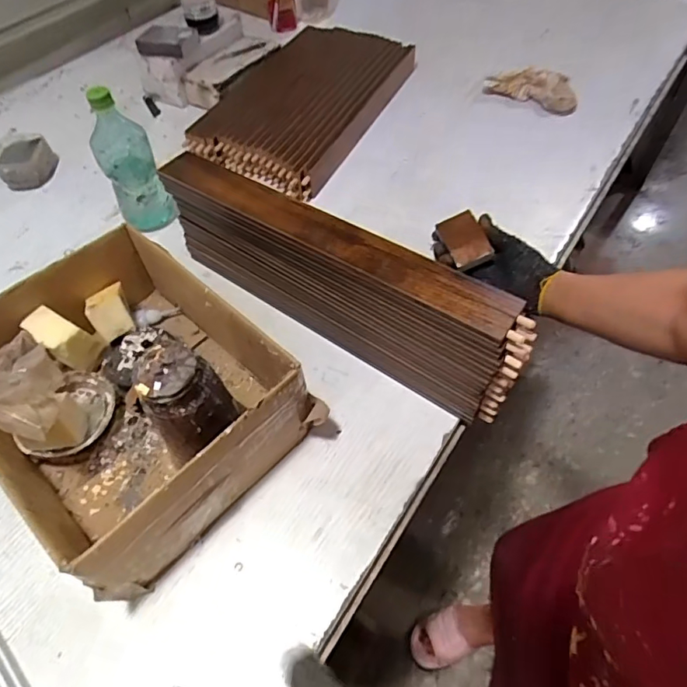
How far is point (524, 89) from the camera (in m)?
0.926
